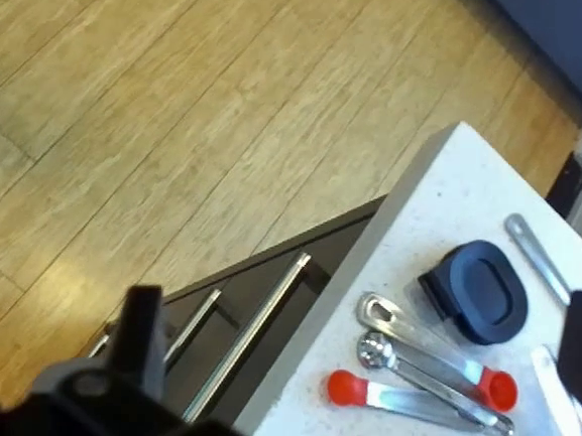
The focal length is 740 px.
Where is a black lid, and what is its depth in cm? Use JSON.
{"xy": [471, 285], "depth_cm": 44.2}
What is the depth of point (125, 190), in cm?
135.2
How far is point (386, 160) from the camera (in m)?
1.608
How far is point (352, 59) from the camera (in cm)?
162.6
